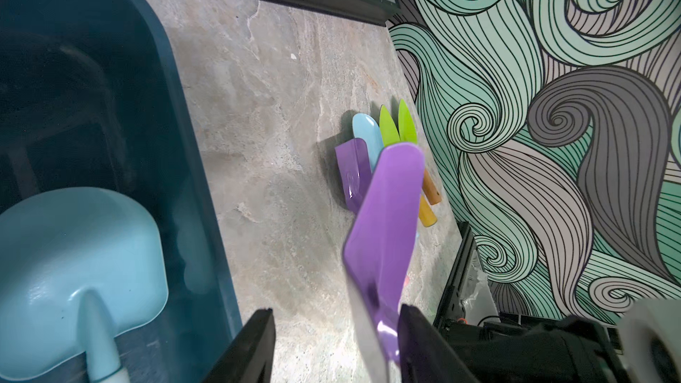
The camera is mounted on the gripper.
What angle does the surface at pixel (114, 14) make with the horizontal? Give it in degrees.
78°
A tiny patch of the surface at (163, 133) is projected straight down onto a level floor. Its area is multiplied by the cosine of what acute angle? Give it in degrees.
78°
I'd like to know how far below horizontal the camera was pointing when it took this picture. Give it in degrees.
43°
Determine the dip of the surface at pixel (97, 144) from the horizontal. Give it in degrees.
1°
